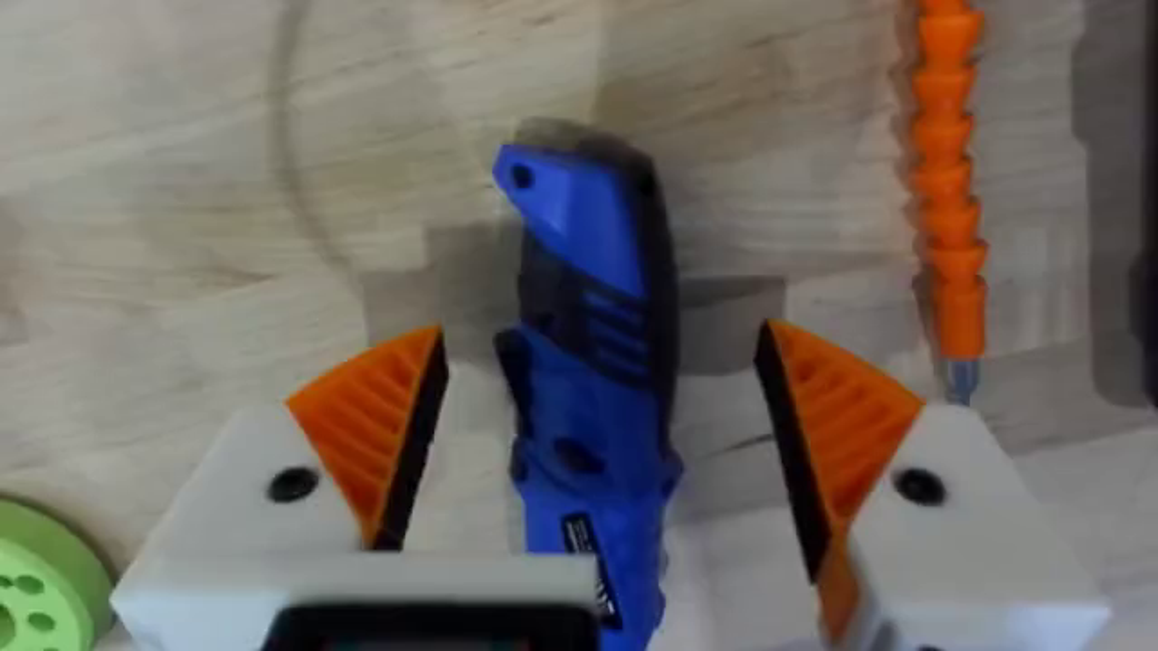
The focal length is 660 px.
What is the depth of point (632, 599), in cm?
21.9
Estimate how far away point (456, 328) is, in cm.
22.4
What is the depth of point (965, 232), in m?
0.198
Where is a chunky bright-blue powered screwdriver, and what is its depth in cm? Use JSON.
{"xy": [588, 346], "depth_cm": 18.6}
